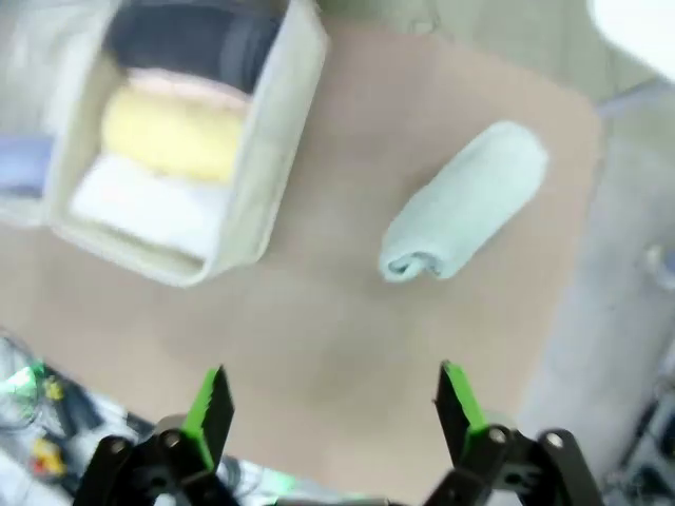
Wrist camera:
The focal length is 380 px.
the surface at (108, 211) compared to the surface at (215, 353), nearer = surface at (108, 211)
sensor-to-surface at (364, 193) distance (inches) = 16.5
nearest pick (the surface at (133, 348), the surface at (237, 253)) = surface at (237, 253)
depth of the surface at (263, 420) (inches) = 18.6
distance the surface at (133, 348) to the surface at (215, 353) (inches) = 5.3
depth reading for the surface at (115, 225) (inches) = 14.1
